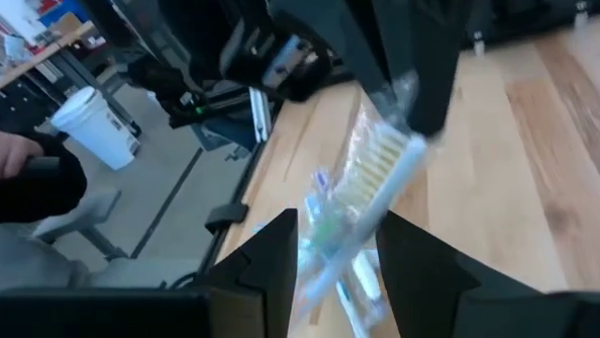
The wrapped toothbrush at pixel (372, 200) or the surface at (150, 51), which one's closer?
the wrapped toothbrush at pixel (372, 200)

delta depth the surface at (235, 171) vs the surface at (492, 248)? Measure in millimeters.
approximately 1801 mm

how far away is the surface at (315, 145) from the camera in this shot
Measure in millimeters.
approximately 448 mm

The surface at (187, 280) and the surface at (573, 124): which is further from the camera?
the surface at (187, 280)

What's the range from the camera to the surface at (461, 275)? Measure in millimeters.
approximately 63 mm

